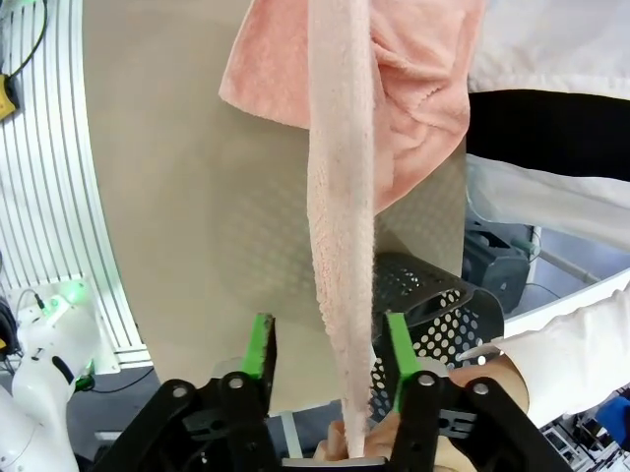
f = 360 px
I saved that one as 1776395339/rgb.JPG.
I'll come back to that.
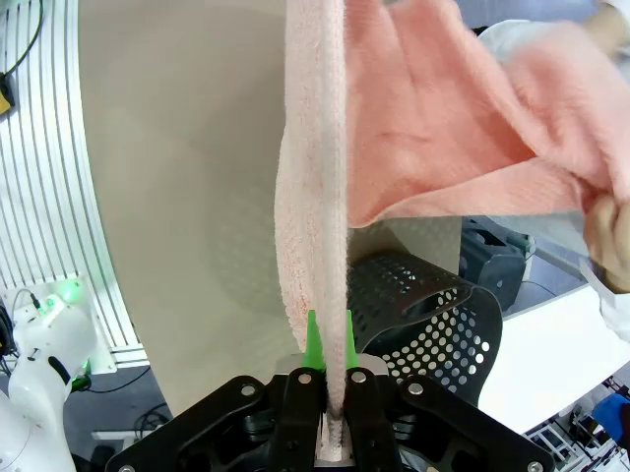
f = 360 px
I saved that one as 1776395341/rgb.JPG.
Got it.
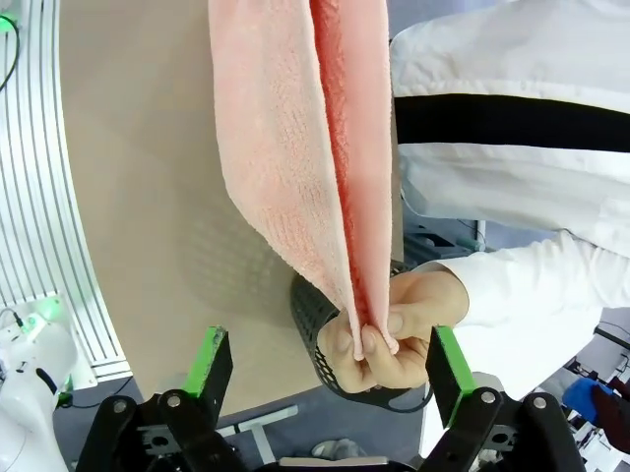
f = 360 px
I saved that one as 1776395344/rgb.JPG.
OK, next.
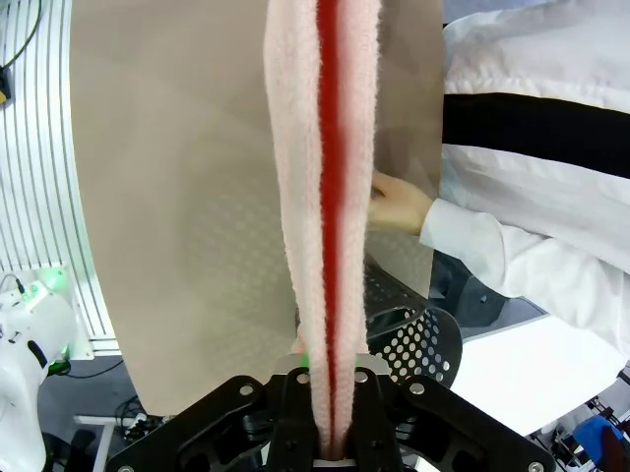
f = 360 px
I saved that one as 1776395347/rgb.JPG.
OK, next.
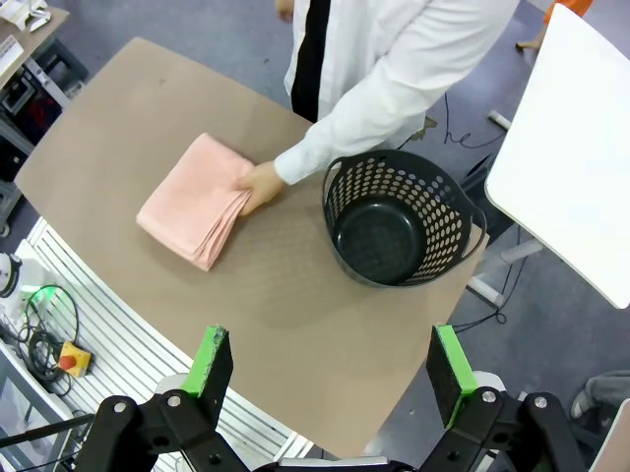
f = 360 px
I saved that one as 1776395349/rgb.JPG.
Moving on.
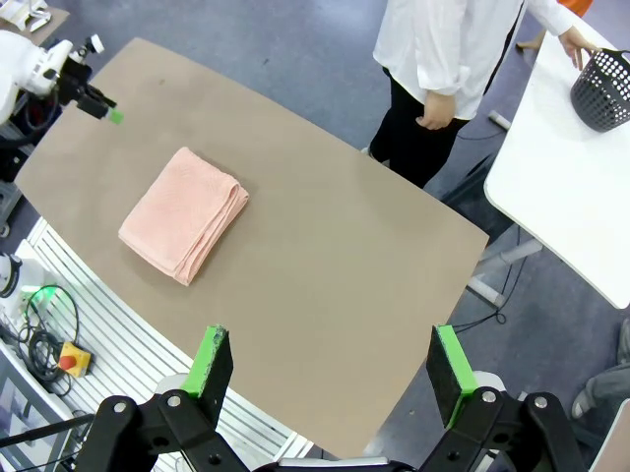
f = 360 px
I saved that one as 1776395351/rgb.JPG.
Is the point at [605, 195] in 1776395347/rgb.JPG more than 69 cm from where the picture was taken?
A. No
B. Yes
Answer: A
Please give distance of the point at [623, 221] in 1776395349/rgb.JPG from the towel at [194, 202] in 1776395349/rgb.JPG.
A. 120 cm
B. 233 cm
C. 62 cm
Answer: A
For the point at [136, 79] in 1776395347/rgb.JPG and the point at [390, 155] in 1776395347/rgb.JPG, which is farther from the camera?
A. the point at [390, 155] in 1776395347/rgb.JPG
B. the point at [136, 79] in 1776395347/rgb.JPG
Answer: A
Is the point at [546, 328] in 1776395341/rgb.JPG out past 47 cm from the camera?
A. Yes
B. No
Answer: A
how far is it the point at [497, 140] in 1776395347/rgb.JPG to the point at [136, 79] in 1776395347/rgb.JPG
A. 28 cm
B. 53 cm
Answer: B
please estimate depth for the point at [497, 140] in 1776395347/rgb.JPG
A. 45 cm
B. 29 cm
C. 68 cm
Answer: A
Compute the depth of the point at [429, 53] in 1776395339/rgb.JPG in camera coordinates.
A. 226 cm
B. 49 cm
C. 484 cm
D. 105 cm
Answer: B
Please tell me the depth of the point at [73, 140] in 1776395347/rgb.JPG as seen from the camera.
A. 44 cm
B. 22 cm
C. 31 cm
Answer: A
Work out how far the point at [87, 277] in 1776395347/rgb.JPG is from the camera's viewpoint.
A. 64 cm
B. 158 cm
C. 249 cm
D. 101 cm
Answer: A
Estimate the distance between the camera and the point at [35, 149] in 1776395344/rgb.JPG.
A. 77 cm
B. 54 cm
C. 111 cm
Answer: B
